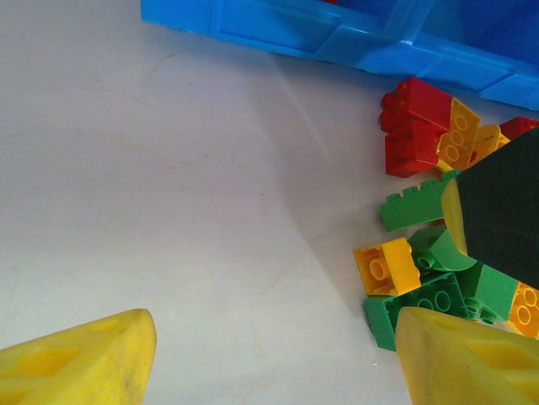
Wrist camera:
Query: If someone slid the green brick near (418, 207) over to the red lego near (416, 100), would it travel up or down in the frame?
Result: Up.
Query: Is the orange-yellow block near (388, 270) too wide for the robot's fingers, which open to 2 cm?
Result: Yes.
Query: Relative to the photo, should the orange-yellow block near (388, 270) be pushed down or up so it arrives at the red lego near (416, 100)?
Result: Up.
